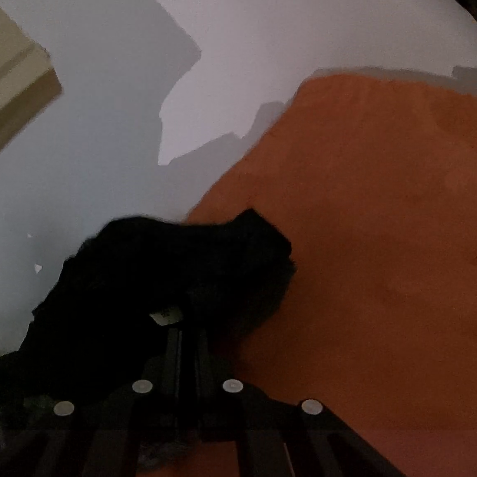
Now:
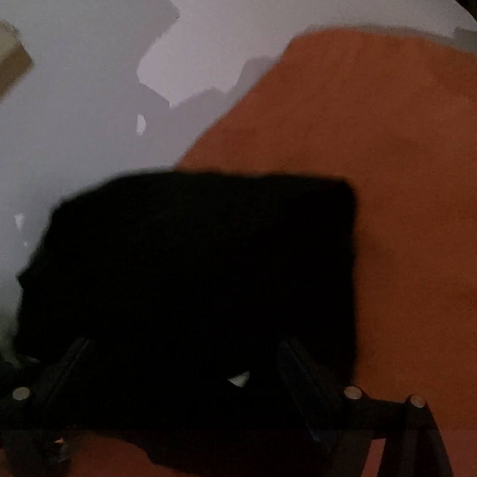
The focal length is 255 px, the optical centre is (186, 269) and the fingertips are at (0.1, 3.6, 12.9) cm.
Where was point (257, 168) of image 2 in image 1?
[268, 215]
